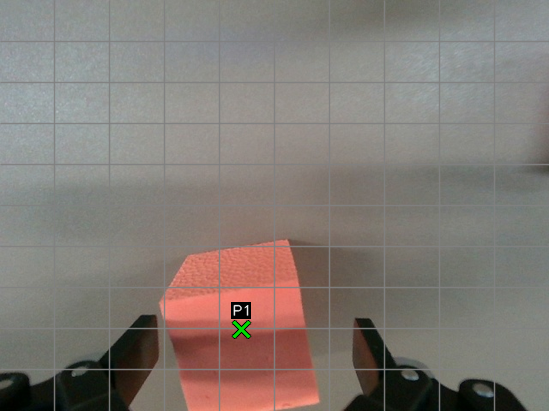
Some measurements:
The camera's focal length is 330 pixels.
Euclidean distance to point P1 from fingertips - 3cm.
